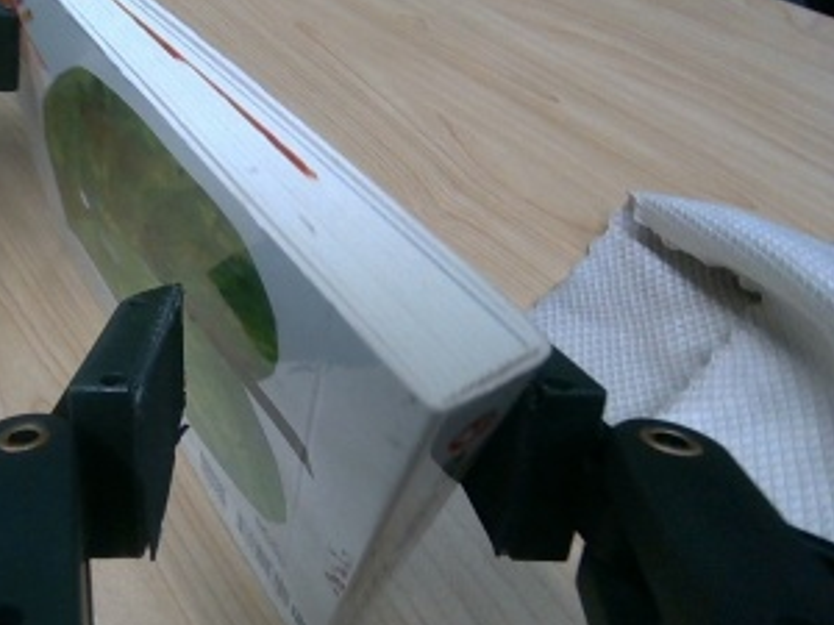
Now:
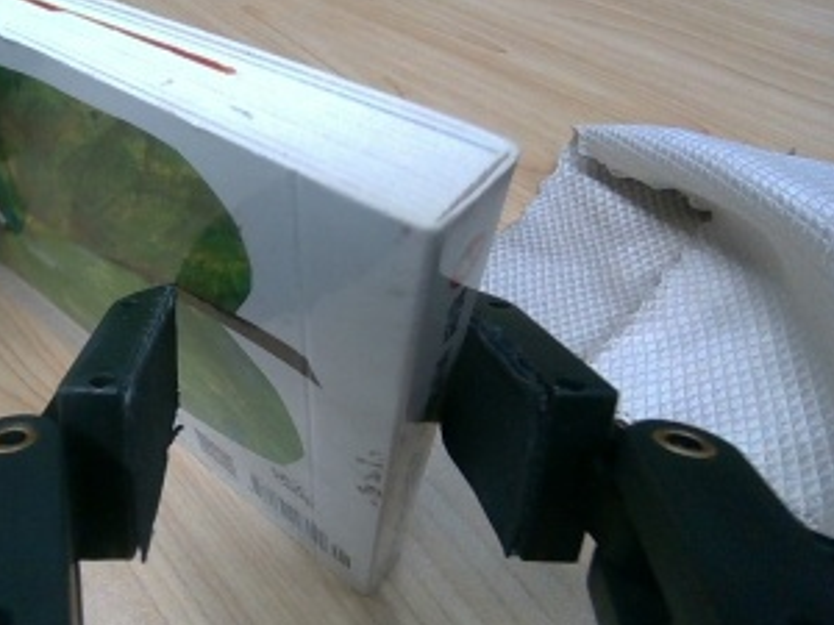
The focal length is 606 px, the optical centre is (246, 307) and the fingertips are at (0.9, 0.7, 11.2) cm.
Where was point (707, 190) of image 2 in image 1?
[760, 274]
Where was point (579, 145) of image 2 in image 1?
[634, 212]
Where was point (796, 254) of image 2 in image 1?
out of view
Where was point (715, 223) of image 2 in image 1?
[765, 307]
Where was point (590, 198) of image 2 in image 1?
[639, 265]
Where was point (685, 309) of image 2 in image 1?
[732, 391]
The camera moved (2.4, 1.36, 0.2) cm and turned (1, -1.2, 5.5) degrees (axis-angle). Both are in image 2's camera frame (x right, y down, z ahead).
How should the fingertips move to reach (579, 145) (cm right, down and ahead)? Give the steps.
Match in image 1: (634, 212)
Lens distortion: small
Corrected for the turn = (634, 212) rotated by (-1, 1.2, -5.5) degrees = (640, 184)
Parallax in x = 640 - 579 = 61 px
Pixels from centre = 640 - 246 = 394 px
Depth = (focal length * move right - pixels from centre * move ahead) / parallax = (606 * 2.4 - 394 * 0.2) / 61 = (1454.4 - 78.8) / 61 = 1375.6 / 61 = 22.6 cm
Right of the camera = (x - centre x) * depth / focal length = (579 - 246) * 22.6 / 606 = 12.4 cm
Down from the camera = (y - centre y) * depth / focal length = (145 - 307) * 22.6 / 606 = -6.0 cm
From the fingertips = (right, down, depth) - fingertips = (12.4, -6.0, 22.6) - (0.9, 0.7, 11.2) = (11.5, -6.7, 11.4) cm
Between the fingers? no
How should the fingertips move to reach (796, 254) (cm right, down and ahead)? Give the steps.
Match in image 1: out of view, so can't triangulate
Estimated depth: about 15.4 cm
Right of the camera = (x - centre x) * depth / focal length = (796 - 246) * 15.4 / 606 = 14.0 cm
Down from the camera = (y - centre y) * depth / focal length = (254 - 307) * 15.4 / 606 = -1.3 cm
From the fingertips = (right, down, depth) - fingertips = (14.0, -1.3, 15.4) - (0.9, 0.7, 11.2) = (13.1, -2.0, 4.2) cm
Between the fingers? no
